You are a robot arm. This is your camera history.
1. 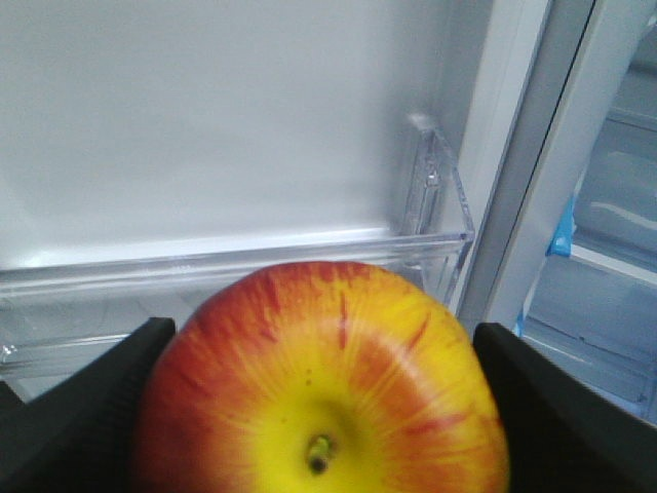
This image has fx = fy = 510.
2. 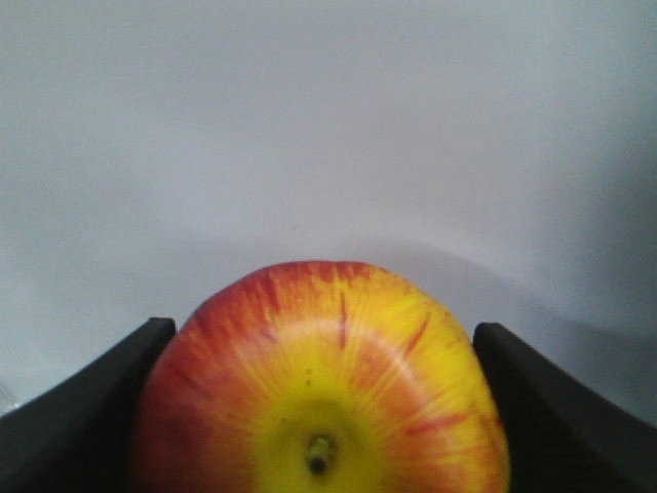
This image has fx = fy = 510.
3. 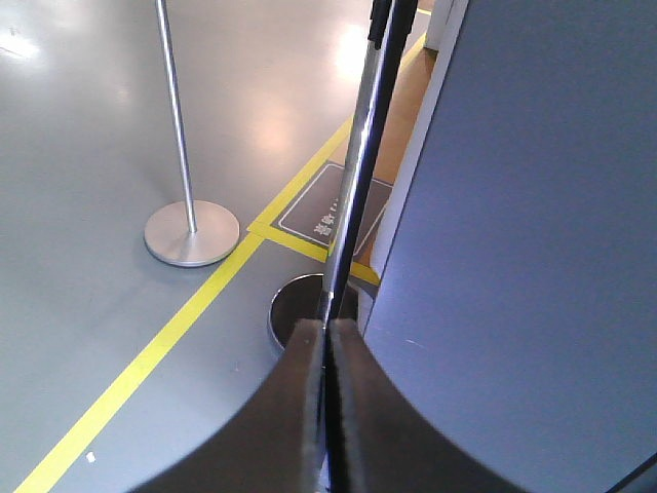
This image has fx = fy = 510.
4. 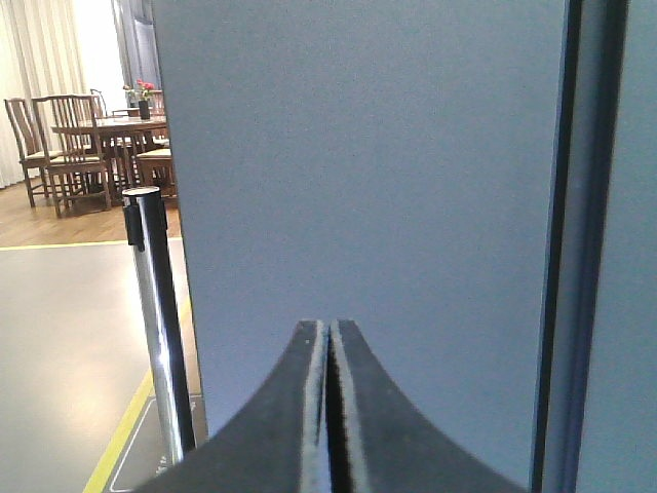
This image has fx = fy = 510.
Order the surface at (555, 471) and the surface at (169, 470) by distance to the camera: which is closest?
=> The surface at (169, 470) is closest.
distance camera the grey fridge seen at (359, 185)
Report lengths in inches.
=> Close to 20.3 inches.
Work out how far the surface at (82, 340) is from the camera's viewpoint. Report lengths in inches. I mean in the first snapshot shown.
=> 11.0 inches.
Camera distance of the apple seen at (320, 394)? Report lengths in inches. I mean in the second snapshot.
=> About 3.5 inches from the camera.
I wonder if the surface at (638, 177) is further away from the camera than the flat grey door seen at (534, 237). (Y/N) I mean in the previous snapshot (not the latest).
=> N
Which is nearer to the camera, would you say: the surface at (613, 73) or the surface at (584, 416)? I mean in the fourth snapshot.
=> The surface at (613, 73) is in front.
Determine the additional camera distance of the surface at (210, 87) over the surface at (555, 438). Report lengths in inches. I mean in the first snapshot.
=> My estimate is 7.0 inches.
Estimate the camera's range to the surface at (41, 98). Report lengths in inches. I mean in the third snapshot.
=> 83.1 inches, roughly.
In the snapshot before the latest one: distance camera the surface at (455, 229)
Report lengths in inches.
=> The camera is 21.8 inches from the surface at (455, 229).
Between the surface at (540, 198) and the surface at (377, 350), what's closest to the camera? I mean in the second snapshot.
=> Pretty sure it's the surface at (377, 350).
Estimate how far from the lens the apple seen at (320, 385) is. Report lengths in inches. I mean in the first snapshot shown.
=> Close to 3.3 inches.
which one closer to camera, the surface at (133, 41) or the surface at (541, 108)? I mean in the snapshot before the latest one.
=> The surface at (541, 108) is closer to the camera.
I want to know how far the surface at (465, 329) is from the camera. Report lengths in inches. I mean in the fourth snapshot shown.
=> Depth: 22.0 inches.
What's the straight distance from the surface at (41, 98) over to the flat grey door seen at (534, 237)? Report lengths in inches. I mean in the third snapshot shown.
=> I get 85.9 inches.
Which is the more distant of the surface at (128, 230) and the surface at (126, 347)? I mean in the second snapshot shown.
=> The farther one is the surface at (128, 230).
